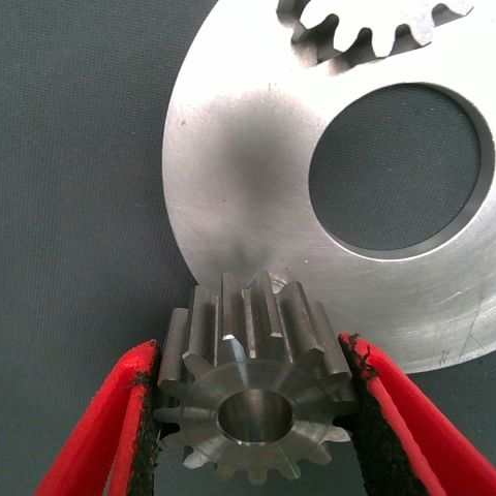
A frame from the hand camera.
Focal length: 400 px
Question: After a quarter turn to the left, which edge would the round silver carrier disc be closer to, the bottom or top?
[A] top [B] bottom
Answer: [A]

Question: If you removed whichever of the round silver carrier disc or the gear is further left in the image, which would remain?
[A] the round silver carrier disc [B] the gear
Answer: [A]

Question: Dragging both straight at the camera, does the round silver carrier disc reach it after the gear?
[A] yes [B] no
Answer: [A]

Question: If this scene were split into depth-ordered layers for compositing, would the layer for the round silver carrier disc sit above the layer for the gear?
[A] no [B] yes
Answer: [A]

